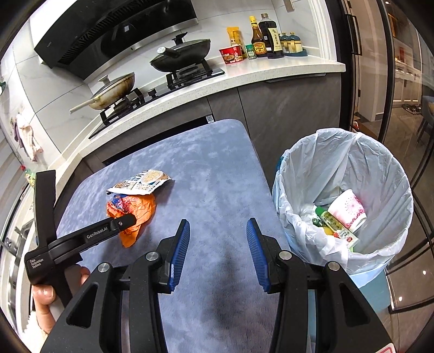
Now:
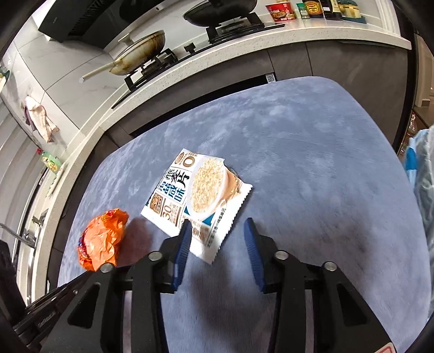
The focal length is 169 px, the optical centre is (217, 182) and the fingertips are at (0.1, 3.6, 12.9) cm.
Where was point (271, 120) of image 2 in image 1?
[187, 153]
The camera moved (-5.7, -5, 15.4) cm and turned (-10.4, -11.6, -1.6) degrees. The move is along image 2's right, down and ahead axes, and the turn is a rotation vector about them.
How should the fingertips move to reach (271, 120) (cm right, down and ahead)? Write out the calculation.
In image 1: (187, 153)
Lens distortion: too large to triangulate
Estimated depth ≈ 19.0 cm
Right of the camera ≈ 6.6 cm
Down from the camera ≈ -7.7 cm
Offset = (right, down, depth) - fingertips = (6.6, -7.7, 19.0) - (0.1, 3.6, 12.9) = (6.5, -11.3, 6.1) cm
Is that point where the fingertips would close? no
